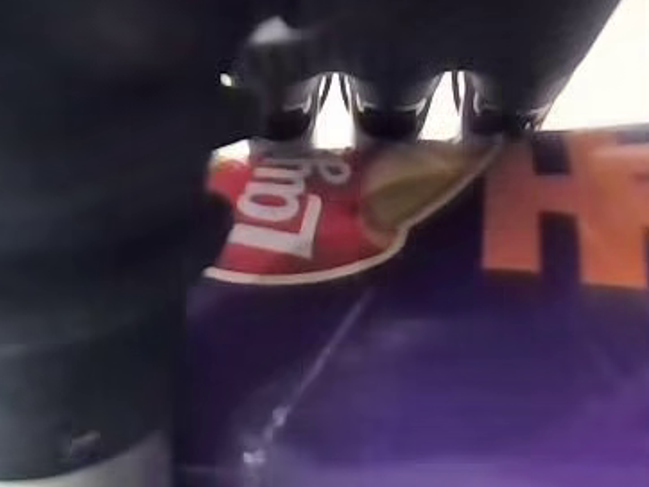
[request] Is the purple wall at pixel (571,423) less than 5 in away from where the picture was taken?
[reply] yes
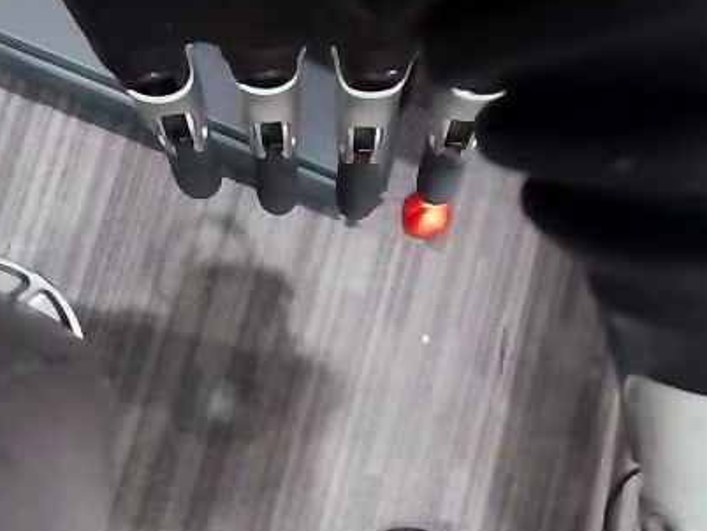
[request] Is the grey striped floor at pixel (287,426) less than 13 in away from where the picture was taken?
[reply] no
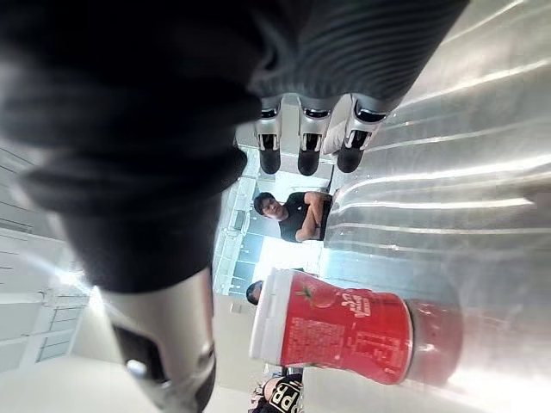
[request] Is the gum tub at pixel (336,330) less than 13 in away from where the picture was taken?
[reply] yes
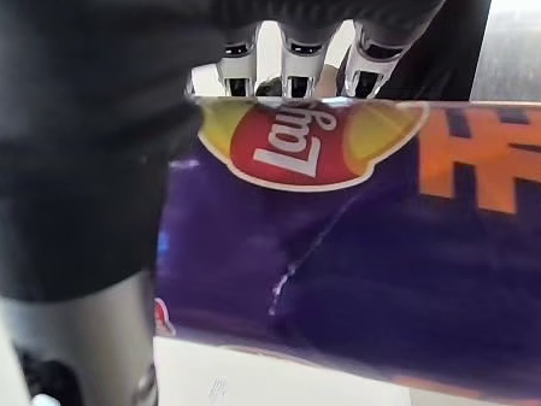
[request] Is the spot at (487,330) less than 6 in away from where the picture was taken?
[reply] yes
